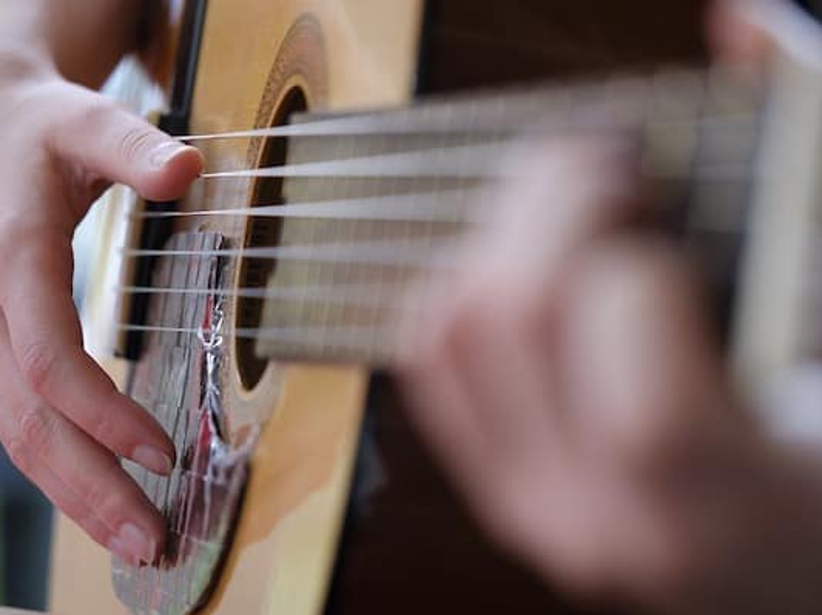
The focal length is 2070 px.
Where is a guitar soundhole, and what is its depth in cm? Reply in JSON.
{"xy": [264, 238], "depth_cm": 67.8}
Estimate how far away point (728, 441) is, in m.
0.453
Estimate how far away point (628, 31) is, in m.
0.589
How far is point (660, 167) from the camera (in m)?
0.482
